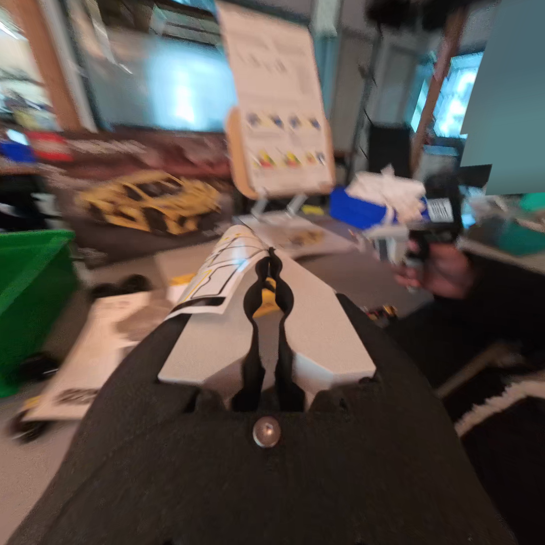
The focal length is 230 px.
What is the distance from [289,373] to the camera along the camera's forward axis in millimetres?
79

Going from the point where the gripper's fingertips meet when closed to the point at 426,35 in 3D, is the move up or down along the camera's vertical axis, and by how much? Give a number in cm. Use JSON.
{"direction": "up", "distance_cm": 459.1}

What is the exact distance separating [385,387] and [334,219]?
0.869 metres

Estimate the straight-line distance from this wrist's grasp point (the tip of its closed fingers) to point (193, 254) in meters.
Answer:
0.465

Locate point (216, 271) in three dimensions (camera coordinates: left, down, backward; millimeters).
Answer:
(27, -1, -108)

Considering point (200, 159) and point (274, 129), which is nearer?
point (200, 159)

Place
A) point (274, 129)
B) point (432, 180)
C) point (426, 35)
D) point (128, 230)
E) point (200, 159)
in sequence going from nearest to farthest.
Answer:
point (432, 180) → point (128, 230) → point (200, 159) → point (274, 129) → point (426, 35)

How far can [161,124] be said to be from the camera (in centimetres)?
345.3

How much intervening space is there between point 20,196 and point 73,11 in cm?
283.5

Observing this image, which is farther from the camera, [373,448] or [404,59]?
[404,59]

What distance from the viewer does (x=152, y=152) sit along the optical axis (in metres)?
0.498

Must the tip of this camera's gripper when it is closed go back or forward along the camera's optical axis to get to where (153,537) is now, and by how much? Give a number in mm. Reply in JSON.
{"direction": "back", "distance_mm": 116}

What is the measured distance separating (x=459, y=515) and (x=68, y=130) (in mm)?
616

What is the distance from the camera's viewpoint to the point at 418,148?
12.931 ft

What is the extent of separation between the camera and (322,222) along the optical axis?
2.747 feet

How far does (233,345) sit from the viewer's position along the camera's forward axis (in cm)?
7.4

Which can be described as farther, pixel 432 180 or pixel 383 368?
pixel 432 180

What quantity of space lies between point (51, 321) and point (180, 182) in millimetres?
377

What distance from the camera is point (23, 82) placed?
2.478 meters

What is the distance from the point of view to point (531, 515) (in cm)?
18.4

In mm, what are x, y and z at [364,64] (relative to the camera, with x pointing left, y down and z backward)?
(-1634, -3711, -4081)

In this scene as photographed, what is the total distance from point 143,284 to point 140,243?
0.162 m

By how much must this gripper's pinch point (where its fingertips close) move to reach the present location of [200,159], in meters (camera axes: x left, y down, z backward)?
(0.178, -0.266, -0.412)

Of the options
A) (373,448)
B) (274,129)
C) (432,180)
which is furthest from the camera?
(274,129)

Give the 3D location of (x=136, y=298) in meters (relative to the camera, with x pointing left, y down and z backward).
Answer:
(0.213, 0.041, -0.359)

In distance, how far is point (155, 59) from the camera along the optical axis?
3.206 m

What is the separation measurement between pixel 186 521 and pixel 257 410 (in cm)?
23.2
